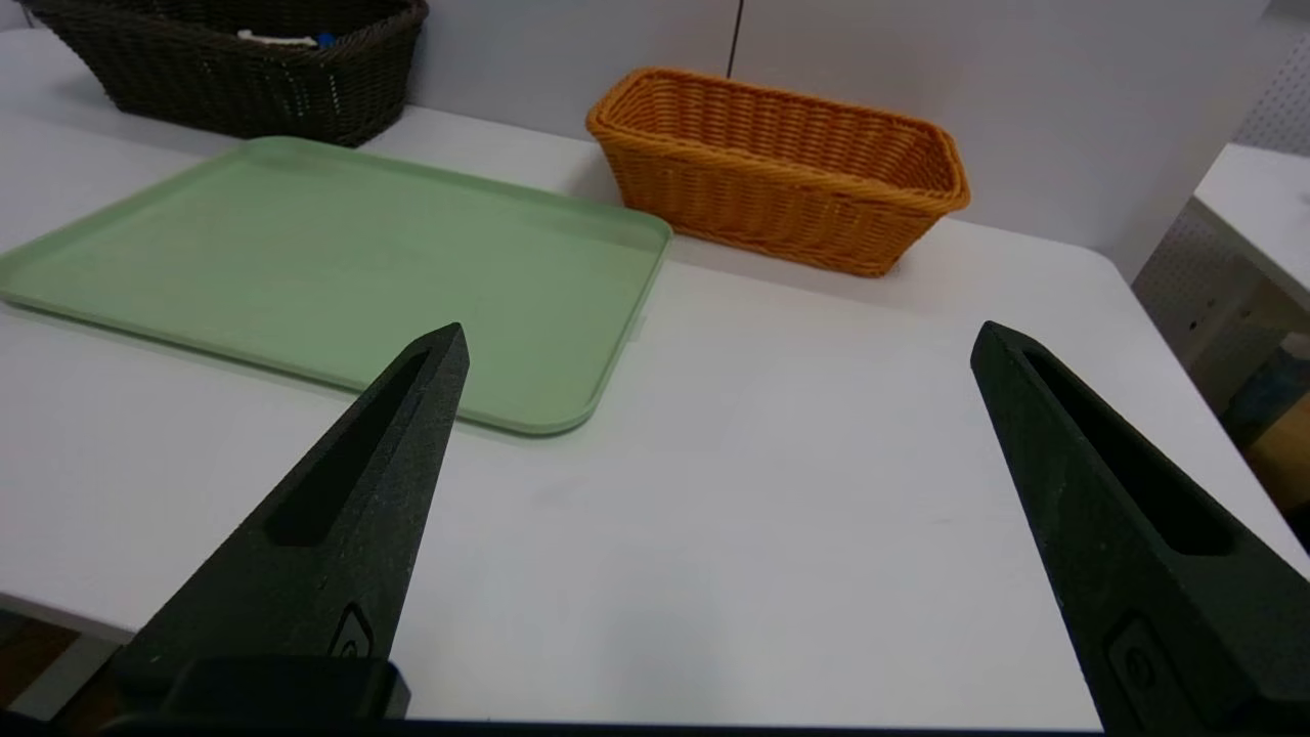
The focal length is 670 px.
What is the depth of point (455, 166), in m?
0.611
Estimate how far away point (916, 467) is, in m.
0.374
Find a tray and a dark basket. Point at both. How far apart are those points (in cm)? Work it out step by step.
Tray: at (289, 259), depth ~ 45.2 cm
Dark basket: at (184, 75), depth ~ 55.4 cm
Gap in the image plane ~ 22.7 cm
Depth gap = 55.4 - 45.2 = 10.2 cm
Distance = sqrt(gap in the image plane**2 + depth gap**2) = sqrt(22.7**2 + 10.2**2) = 24.9 cm
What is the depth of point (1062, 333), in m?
0.511
